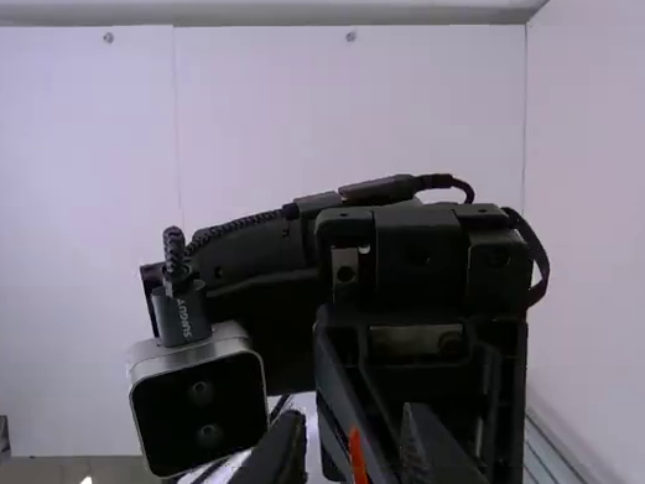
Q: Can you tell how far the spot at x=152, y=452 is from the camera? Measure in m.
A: About 0.159 metres.
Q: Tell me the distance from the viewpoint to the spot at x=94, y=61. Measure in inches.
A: About 33.6 inches.
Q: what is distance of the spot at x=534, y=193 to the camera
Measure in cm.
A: About 78.4 centimetres.
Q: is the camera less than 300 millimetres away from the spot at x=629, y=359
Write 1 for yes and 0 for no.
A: 0
